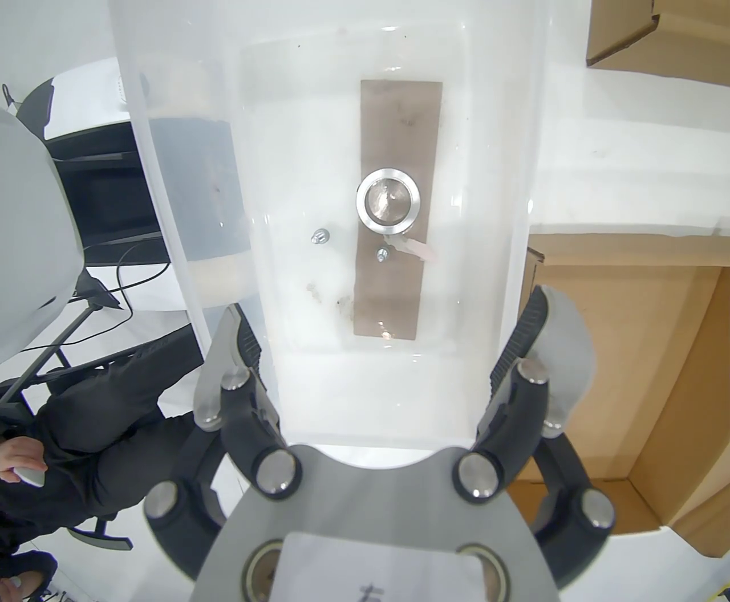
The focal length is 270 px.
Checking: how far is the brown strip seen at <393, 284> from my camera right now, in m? About 0.251 m.
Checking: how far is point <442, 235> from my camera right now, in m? About 0.232 m.
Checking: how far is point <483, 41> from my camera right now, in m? About 0.179 m.
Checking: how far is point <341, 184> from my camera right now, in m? About 0.221 m.
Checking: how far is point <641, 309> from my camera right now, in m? About 0.235 m.
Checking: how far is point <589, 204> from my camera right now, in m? About 0.214 m.
